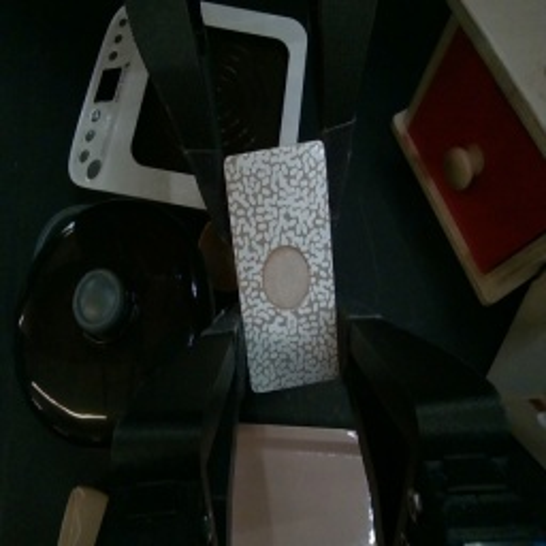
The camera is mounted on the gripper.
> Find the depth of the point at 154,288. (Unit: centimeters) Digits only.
19.4
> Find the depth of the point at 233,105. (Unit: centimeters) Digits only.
28.0
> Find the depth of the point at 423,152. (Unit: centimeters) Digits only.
27.7
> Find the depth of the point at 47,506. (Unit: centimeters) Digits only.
22.3
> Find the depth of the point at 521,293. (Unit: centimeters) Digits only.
27.1
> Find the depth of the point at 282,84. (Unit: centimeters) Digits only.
28.6
